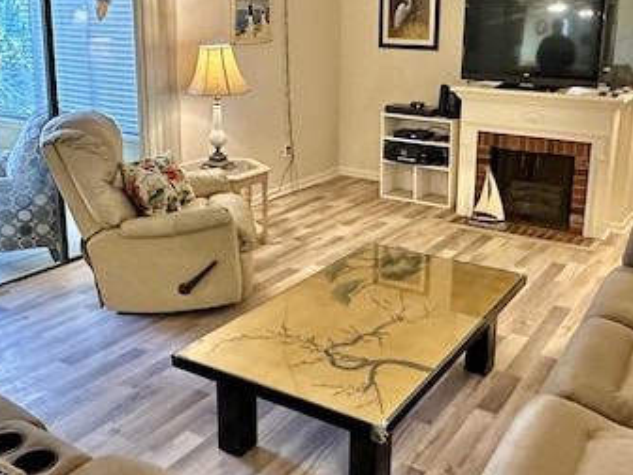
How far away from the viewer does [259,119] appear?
5456mm

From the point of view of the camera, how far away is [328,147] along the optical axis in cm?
635

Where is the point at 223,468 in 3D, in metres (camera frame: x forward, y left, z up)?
(2.53, 0.31, -0.79)

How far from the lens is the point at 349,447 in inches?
96.2

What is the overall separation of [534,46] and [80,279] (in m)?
3.42

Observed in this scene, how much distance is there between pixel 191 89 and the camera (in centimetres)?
453

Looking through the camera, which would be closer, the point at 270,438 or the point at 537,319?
the point at 270,438

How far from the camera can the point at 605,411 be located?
193 centimetres

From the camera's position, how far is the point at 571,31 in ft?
15.2

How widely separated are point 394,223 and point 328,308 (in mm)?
2430

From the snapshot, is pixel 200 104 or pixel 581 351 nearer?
pixel 581 351

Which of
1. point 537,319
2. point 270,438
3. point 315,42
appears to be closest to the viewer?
point 270,438

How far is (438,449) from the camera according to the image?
2.59 metres

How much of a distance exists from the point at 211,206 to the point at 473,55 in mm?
2573

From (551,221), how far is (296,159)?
223 centimetres

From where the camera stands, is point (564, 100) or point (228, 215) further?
point (564, 100)

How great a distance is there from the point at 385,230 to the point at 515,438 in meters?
3.30

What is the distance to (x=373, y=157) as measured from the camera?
632 centimetres

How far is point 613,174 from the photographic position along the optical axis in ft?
15.2

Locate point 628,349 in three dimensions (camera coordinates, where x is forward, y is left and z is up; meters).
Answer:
(2.24, -1.04, -0.37)

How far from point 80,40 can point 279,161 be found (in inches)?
78.2

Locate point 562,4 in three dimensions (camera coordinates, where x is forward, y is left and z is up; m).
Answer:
(4.61, -1.74, 1.65)

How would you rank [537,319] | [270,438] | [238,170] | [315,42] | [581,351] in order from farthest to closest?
[315,42] > [238,170] > [537,319] > [270,438] > [581,351]
